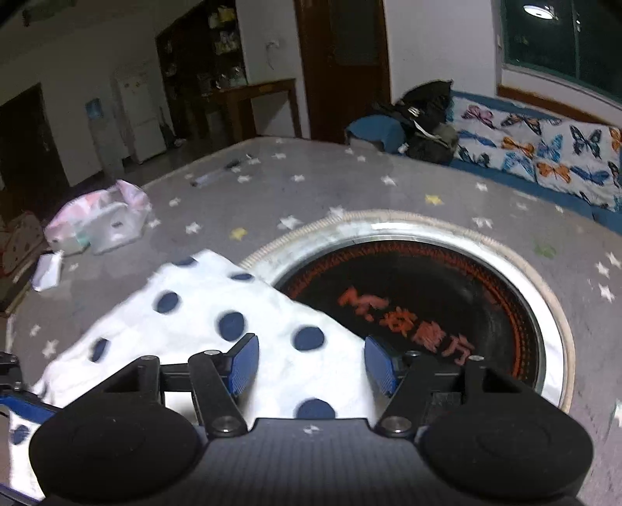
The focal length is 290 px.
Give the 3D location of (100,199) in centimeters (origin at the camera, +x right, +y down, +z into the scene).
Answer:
(-34.7, -11.2, 37.0)

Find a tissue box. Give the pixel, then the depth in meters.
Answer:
(101, 226), 0.316 meters

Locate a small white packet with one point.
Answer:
(47, 269)

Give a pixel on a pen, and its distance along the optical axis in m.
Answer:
[222, 171], 0.495 m

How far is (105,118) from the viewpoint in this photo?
3026mm

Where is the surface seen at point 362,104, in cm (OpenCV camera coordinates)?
(40.2, -129.7, 199.5)

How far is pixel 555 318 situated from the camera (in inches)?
6.94

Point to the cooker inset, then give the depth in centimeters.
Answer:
(428, 308), 21.3 centimeters

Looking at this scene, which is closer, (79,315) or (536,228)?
(79,315)

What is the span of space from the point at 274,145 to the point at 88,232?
1.385 ft

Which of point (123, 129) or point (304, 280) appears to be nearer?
point (304, 280)

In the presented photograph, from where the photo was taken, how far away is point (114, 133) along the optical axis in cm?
324.2

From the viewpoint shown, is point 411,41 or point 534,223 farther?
point 411,41

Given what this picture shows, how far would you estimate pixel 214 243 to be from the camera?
1.010 ft

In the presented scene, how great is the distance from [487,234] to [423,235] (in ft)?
0.259

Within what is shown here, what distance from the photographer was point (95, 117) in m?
2.914

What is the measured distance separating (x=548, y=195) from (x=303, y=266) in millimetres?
1345

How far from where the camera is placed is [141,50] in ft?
9.065

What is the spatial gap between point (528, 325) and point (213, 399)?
9.12 inches

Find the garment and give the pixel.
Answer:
[218,323]

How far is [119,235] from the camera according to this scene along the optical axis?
1.088ft

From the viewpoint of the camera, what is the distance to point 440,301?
0.217m
